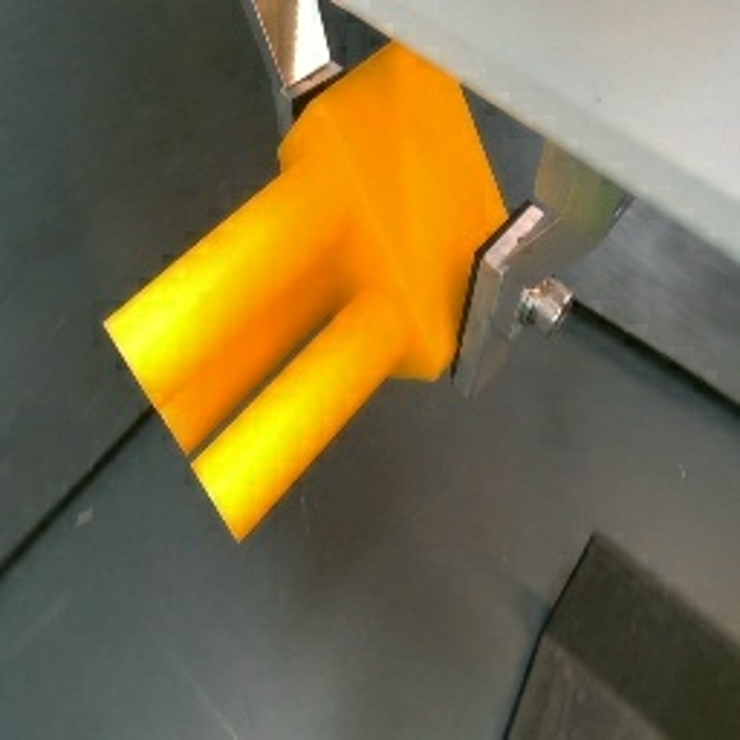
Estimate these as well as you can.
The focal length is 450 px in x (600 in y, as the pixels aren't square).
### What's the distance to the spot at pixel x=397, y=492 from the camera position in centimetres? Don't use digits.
Twenty-three centimetres.

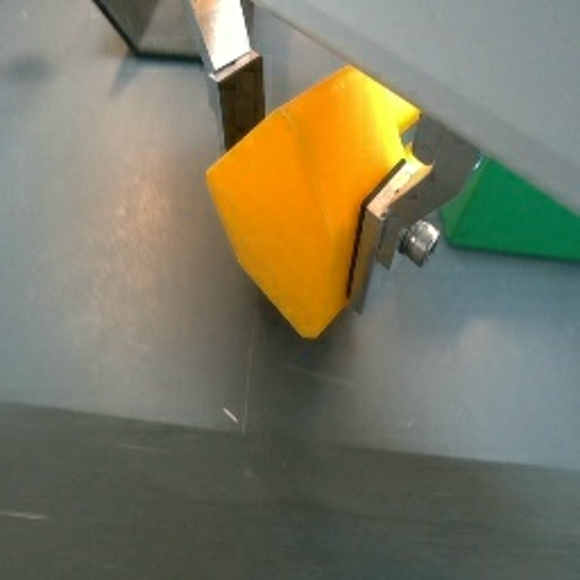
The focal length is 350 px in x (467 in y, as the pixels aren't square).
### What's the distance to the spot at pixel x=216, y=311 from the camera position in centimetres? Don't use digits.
Seventeen centimetres.

